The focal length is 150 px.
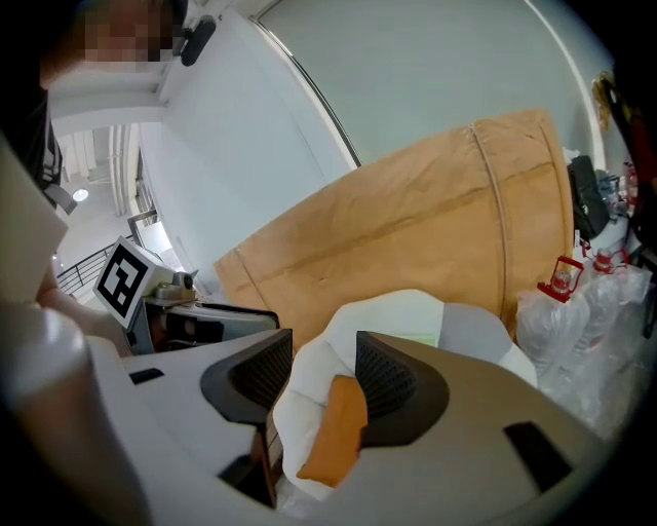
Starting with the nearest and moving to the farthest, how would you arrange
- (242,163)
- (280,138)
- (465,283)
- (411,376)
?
(411,376), (465,283), (280,138), (242,163)

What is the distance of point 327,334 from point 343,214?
48.1 cm

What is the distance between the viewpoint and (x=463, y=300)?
0.480 meters

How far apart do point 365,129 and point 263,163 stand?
494 mm

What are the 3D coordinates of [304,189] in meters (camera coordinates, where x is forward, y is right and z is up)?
(0.630, -0.094, 0.300)

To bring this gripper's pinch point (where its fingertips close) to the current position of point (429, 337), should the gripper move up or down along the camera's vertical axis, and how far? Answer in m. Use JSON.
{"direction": "down", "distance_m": 0.209}

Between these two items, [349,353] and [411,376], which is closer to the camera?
[411,376]

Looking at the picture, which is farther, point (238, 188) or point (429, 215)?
point (238, 188)

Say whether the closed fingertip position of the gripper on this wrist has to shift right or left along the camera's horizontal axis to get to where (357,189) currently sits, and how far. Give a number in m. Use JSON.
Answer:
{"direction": "right", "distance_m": 0.112}

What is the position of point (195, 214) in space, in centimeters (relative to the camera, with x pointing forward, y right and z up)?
(104.4, -109.0, 37.8)

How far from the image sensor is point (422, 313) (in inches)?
18.16

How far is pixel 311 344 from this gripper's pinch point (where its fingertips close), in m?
0.579

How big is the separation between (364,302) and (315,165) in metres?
0.582

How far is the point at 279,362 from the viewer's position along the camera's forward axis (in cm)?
7.8

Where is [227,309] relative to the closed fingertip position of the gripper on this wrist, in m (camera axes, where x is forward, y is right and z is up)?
(0.037, -0.097, 0.000)

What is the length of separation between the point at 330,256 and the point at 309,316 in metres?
0.399

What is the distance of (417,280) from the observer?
535 mm

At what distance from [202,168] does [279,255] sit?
0.873 m

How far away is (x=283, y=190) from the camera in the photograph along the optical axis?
0.669m

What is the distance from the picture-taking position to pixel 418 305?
476mm

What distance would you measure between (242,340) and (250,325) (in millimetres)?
61

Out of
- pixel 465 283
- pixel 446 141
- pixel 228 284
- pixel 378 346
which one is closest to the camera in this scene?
pixel 378 346

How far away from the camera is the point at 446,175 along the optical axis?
0.365 m

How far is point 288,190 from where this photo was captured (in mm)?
659

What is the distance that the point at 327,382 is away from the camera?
1.656 feet

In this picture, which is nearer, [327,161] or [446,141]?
[446,141]

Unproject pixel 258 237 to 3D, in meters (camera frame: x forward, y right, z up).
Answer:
(0.753, -0.348, 0.111)
